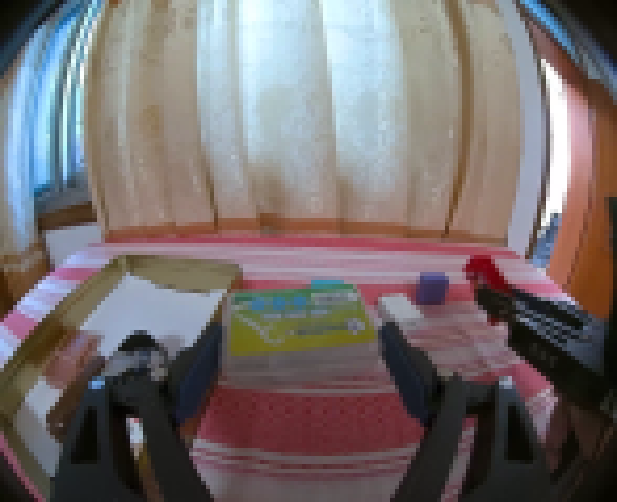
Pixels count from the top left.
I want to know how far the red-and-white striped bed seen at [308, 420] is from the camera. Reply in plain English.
The red-and-white striped bed seen at [308, 420] sits 14.8 centimetres from the camera.
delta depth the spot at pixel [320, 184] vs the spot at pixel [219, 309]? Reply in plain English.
Relative to the spot at pixel [219, 309], the spot at pixel [320, 184] is further back by 23.7 centimetres.
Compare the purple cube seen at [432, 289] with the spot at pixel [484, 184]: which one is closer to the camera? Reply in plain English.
Of the purple cube seen at [432, 289] and the spot at pixel [484, 184], the lower depth value goes to the purple cube seen at [432, 289].
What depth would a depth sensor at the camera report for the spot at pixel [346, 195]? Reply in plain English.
From the look of it, the spot at pixel [346, 195] is 45.1 centimetres from the camera.
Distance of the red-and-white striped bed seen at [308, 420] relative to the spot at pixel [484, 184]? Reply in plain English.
Measured in 3D, the distance from the spot at pixel [484, 184] to the red-and-white striped bed seen at [308, 420] is 58.6 centimetres.
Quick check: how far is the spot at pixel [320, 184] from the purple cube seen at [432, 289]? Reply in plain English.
The distance of the spot at pixel [320, 184] from the purple cube seen at [432, 289] is about 27.0 centimetres.
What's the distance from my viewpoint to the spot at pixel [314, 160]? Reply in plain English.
The distance from the camera to the spot at pixel [314, 160] comes out to 39.2 centimetres.
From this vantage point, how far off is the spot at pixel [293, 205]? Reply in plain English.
In this image, the depth of the spot at pixel [293, 205] is roughly 44.5 centimetres.
